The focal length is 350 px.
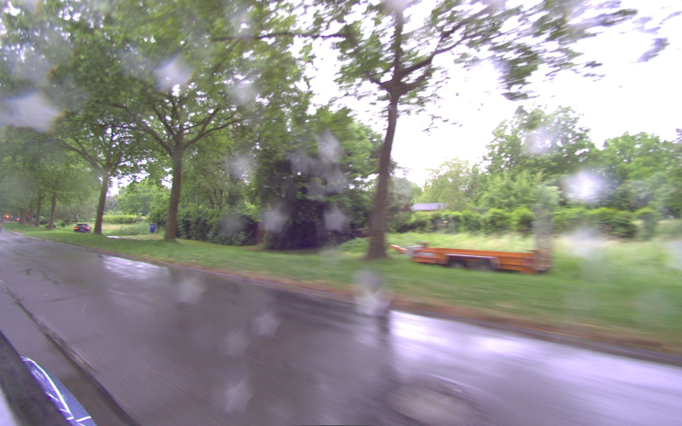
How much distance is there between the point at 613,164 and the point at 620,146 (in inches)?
107

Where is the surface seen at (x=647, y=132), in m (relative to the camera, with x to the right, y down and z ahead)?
(48.71, -12.08, 55.34)

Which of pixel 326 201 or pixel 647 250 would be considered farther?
pixel 326 201

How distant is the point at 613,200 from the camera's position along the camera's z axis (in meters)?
42.7

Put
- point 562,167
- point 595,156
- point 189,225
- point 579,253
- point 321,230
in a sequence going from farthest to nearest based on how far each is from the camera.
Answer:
point 562,167
point 595,156
point 189,225
point 321,230
point 579,253

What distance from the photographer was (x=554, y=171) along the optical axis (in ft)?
153

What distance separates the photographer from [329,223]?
26.5 m

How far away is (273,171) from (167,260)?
15.1 m

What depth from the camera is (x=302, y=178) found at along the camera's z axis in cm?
2197

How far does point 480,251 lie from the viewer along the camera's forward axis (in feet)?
48.5

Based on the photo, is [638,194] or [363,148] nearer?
[363,148]

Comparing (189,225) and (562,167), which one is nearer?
(189,225)

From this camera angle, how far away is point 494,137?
157 feet

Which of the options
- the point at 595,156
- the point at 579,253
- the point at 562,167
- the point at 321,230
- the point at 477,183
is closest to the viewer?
the point at 579,253

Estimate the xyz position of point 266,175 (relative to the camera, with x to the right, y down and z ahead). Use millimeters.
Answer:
(-4850, -2463, 24769)

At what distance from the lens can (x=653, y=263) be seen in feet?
41.6

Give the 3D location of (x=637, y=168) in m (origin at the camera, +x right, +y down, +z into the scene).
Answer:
(39.73, -5.60, 46.65)

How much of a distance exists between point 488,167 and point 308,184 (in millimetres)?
38101

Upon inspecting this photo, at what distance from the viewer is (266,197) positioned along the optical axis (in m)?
24.5

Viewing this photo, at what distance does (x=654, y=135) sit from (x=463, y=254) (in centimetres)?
5681

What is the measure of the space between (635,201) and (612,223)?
28173 mm

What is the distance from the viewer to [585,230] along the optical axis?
2157 centimetres

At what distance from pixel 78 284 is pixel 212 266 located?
116 inches
